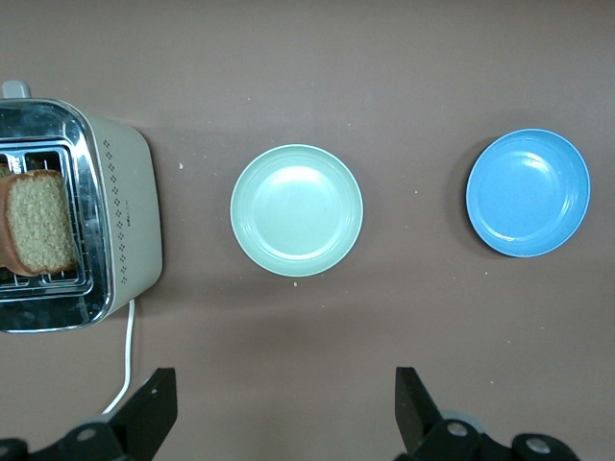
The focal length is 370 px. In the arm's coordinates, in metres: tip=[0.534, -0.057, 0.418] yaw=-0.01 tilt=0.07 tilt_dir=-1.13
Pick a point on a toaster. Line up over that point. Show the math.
Toaster: at (101, 156)
Spot straight below the gripper: (296, 234)
Error right in the image ≈ -0.208 m
Error up in the image ≈ 0.115 m
Image right, in the arm's axes = (cos(yaw), sin(yaw)) = (cos(-0.01), sin(-0.01)) = (1.000, -0.010)
Image up, in the arm's axes = (-sin(yaw), cos(yaw)) = (0.010, 1.000)
Move = error right * image right + error up * image up = -0.208 * (1.000, -0.010) + 0.115 * (0.010, 1.000) = (-0.207, 0.117) m
Target = tip + move = (0.534, -0.057) + (-0.207, 0.117) = (0.327, 0.060) m
Length of the move = sqrt((-0.207)^2 + 0.117^2) = 0.238 m
Lined up to begin with (within 0.02 m)? 0.238 >= 0.02, so no
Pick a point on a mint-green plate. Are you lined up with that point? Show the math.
Mint-green plate: at (295, 202)
Spot straight below the gripper: (296, 234)
Error right in the image ≈ 0.000 m
Error up in the image ≈ 0.050 m
Image right, in the arm's axes = (cos(yaw), sin(yaw)) = (cos(-0.01), sin(-0.01)) = (1.000, -0.010)
Image up, in the arm's axes = (-sin(yaw), cos(yaw)) = (0.010, 1.000)
Move = error right * image right + error up * image up = 0.000 * (1.000, -0.010) + 0.050 * (0.010, 1.000) = (0.001, 0.050) m
Target = tip + move = (0.534, -0.057) + (0.001, 0.050) = (0.535, -0.007) m
Length of the move = sqrt(0.001^2 + 0.050^2) = 0.050 m
Lined up (within 0.02 m)? 0.050 >= 0.02, so no
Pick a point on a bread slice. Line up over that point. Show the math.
Bread slice: at (36, 245)
Spot straight below the gripper: (296, 234)
Error right in the image ≈ -0.257 m
Error up in the image ≈ 0.025 m (measured parallel to the ground, though from here the point appears below the landing spot)
Image right, in the arm's axes = (cos(yaw), sin(yaw)) = (cos(-0.01), sin(-0.01)) = (1.000, -0.010)
Image up, in the arm's axes = (-sin(yaw), cos(yaw)) = (0.010, 1.000)
Move = error right * image right + error up * image up = -0.257 * (1.000, -0.010) + 0.025 * (0.010, 1.000) = (-0.257, 0.028) m
Target = tip + move = (0.534, -0.057) + (-0.257, 0.028) = (0.277, -0.029) m
Length of the move = sqrt((-0.257)^2 + 0.028^2) = 0.259 m
Lined up to begin with (within 0.02 m)? 0.259 >= 0.02, so no
